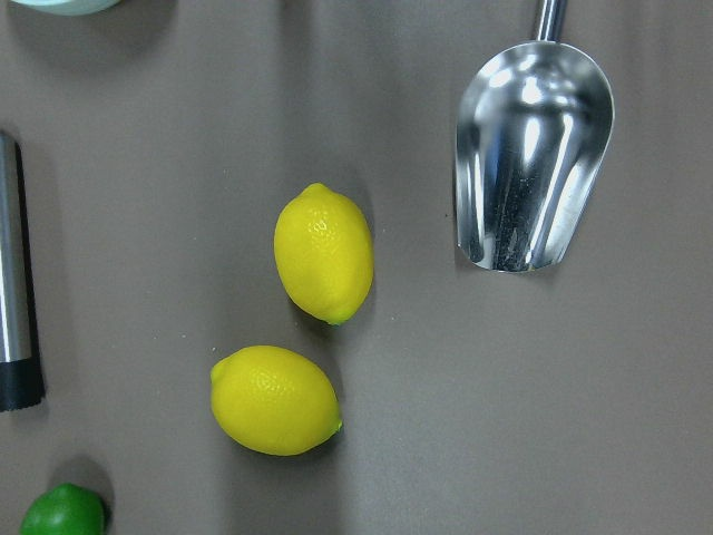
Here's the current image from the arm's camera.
Input: Estimate the distance between the camera and the steel scoop seen at column 534, row 167. I need it in centimetres. Just the number.
Output: 33.7
Input: Distance to the surface at column 46, row 476 exceeds distance to the surface at column 289, row 242 by how much, in centimetres? Just the number.
Output: 7.1
Input: How much distance separates the camera from the surface at column 311, row 256, in centimetres? Just the number.
Output: 31.8
Input: What's the 3D distance the steel scoop seen at column 534, row 167 to the surface at column 303, row 75, in centimetres? Just the number.
Output: 17.7
Input: How far do you reckon the surface at column 319, row 340 is from the surface at column 311, row 256, in centimetres? Just the number.
Output: 8.5
Input: What depth would a depth sensor at the camera report for the surface at column 371, row 465, in centimetres? Just the number.
Output: 37.7
Input: What depth would a depth sensor at the camera report for the surface at column 212, row 18, in centimetres? Just the number.
Output: 38.2
